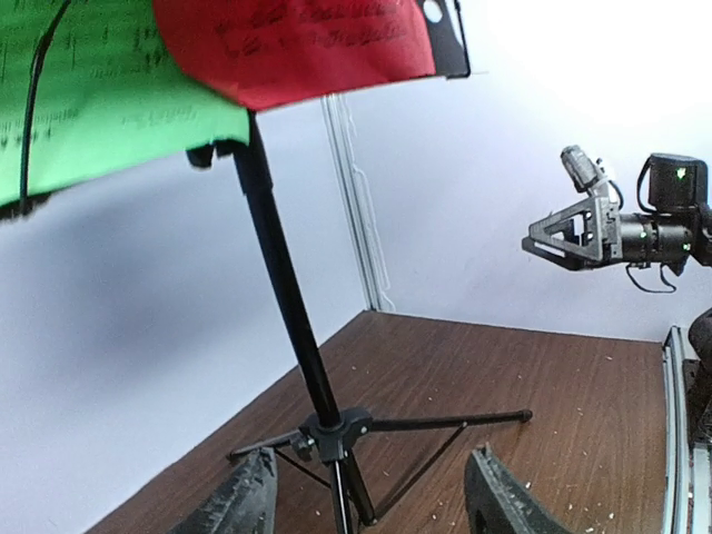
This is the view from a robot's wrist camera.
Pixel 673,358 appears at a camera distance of 19.6 inches.
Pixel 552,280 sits 27.6 inches from the camera.
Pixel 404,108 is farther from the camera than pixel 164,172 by 7.6 inches.
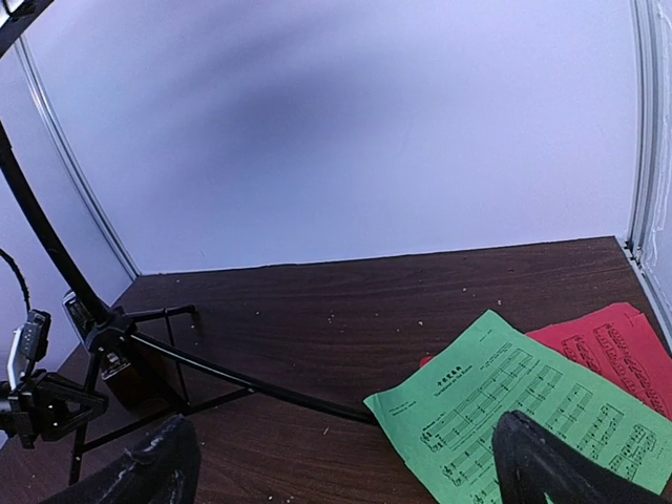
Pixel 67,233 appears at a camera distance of 29.0 inches.
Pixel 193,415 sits 17.2 inches from the camera.
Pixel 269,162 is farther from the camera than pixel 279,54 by 4.4 inches.
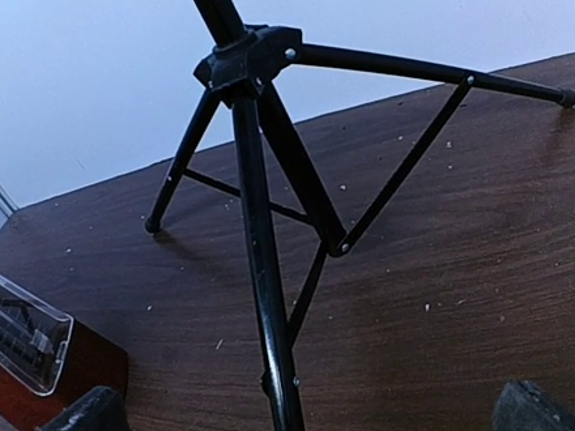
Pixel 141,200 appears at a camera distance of 23.7 inches.
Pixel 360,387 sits 10.6 inches from the camera.
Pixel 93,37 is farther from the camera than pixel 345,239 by 9.7 inches.
